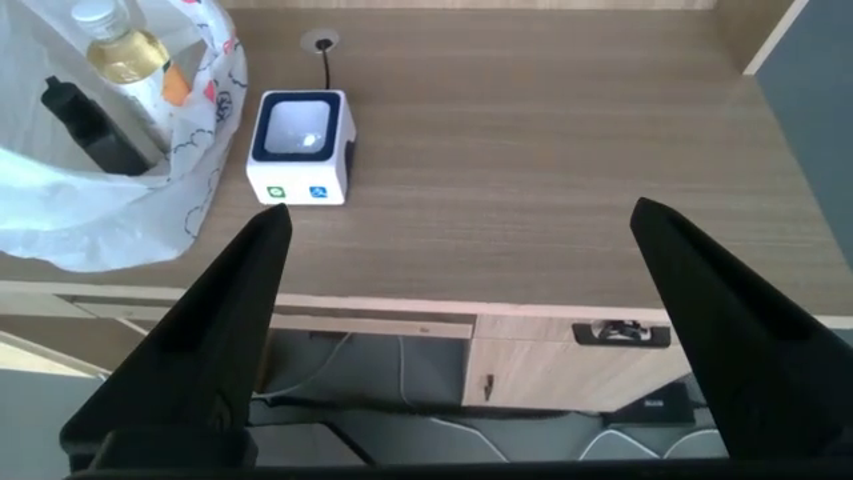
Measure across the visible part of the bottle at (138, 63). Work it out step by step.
True size: about 6.2 cm
Edge pixels: (111, 86), (161, 45)
Size in the image = sqrt((161 - 111)^2 + (86 - 45)^2) = 65 px
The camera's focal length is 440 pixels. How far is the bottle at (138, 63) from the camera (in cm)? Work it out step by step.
Depth = focal length * true size / size in the image = 440 * 6.2 / 65 = 42.0 cm
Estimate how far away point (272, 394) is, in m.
1.034
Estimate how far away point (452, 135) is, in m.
0.518
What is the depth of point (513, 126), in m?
0.523
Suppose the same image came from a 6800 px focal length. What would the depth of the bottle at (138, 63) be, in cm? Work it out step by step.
Depth = focal length * true size / size in the image = 6800 * 6.2 / 65 = 648.6 cm
